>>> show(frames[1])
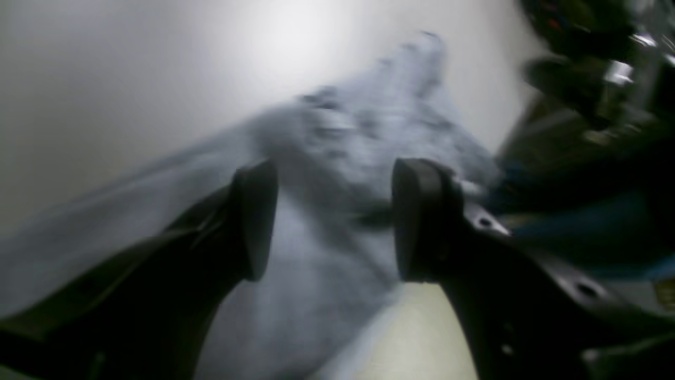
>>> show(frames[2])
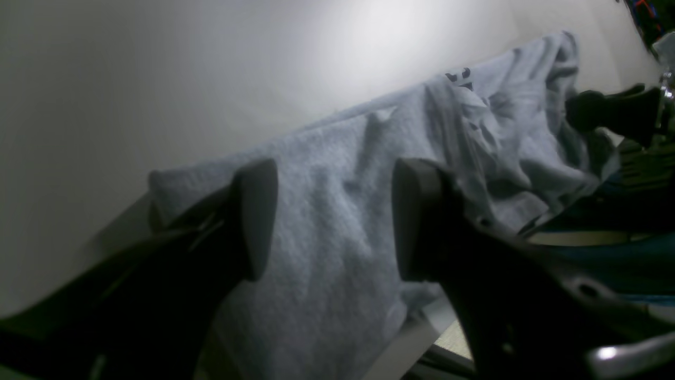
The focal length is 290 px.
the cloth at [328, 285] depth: 17 cm
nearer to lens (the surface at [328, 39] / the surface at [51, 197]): the surface at [51, 197]
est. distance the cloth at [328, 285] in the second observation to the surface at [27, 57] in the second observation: 20 cm
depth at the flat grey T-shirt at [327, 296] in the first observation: 20 cm
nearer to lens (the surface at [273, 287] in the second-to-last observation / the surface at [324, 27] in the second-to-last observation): the surface at [273, 287] in the second-to-last observation
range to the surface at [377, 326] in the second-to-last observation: 22 cm
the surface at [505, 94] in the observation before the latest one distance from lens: 47 cm
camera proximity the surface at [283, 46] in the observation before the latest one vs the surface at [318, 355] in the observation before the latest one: the surface at [318, 355] in the observation before the latest one
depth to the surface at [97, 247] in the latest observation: 14 cm
